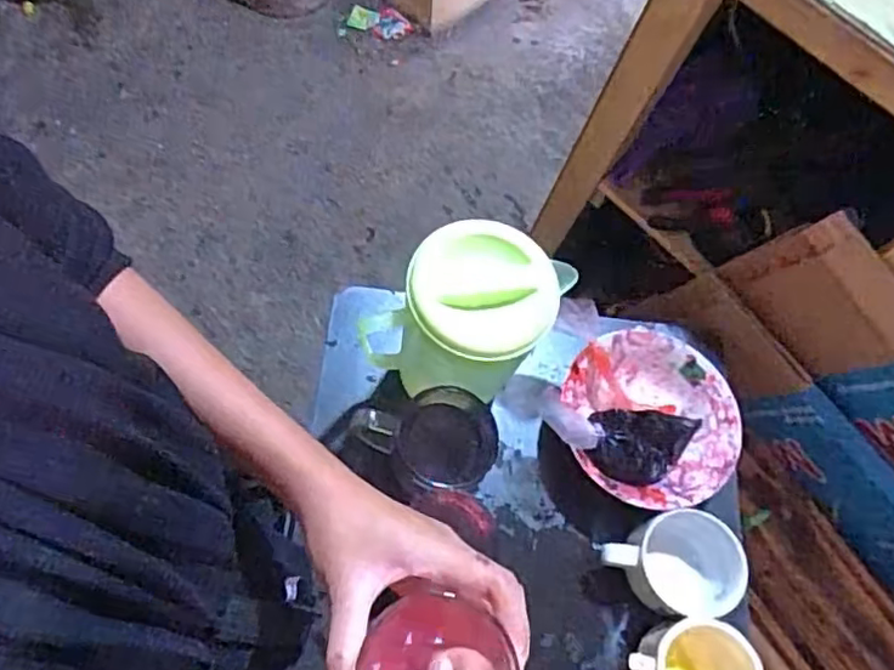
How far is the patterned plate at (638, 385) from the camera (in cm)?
63.3
